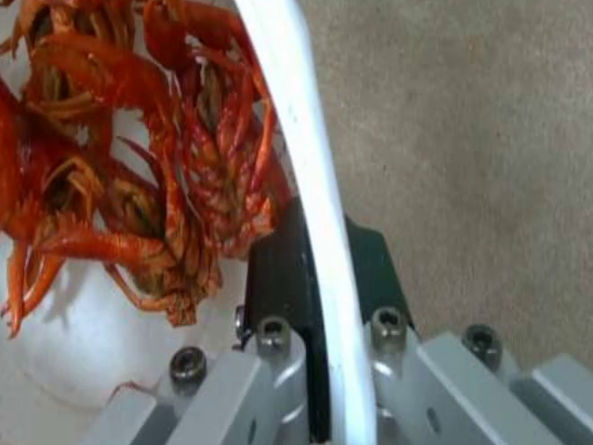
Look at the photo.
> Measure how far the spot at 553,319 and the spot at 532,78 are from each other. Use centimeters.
Somewhere around 26.3 cm.
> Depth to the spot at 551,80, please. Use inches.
25.0 in.
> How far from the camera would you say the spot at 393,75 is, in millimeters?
It's about 692 mm away.
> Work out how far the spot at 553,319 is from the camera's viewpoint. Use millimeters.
Depth: 669 mm.
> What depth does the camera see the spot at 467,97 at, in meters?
About 0.667 m.
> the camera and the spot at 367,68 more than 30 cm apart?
Yes.
